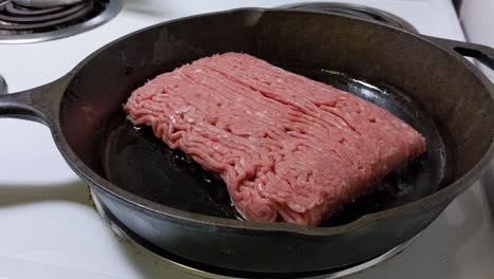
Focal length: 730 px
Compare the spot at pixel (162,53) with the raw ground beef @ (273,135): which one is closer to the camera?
the raw ground beef @ (273,135)
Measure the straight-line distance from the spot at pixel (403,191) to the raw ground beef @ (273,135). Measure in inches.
3.8in
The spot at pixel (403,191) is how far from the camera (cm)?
48.9cm
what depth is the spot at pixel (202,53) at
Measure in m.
0.605m
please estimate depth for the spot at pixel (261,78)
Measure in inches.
22.0in
